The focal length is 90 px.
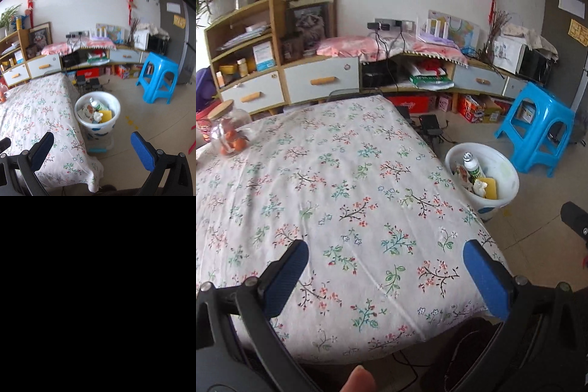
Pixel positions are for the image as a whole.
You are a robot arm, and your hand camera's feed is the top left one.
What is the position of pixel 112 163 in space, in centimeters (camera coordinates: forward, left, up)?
(44.6, -9.2, -38.6)

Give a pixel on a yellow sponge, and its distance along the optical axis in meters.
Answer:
(106,116), 0.412 meters

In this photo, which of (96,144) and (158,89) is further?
(158,89)

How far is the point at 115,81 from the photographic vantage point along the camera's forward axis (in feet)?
3.730

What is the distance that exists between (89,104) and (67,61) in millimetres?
686

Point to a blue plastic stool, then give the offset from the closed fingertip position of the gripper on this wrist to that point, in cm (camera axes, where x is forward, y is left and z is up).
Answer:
(159, 75), offset (57.0, -56.2, 26.2)

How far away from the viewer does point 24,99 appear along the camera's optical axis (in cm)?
39.4

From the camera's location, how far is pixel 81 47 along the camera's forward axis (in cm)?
86.3

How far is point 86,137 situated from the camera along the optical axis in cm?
44.4

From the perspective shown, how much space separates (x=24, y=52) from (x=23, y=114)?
79.9 centimetres

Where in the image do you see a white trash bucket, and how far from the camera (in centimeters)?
[115,104], 40.4 centimeters

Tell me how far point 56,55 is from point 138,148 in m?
0.995

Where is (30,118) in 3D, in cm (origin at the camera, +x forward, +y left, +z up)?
(30.3, 27.9, -7.8)

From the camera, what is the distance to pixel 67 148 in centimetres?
22.3

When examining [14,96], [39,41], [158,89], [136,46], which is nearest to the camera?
[14,96]

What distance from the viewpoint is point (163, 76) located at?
69.1 cm

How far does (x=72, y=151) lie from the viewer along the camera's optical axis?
0.218 meters

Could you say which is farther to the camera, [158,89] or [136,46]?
[136,46]

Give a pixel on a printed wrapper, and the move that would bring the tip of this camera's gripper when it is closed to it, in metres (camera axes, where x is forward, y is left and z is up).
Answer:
(86, 112), offset (0.277, 0.042, -0.016)

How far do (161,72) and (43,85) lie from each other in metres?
0.921

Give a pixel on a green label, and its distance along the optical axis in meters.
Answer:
(99, 106), 0.429 meters

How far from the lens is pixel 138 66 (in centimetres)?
126.9
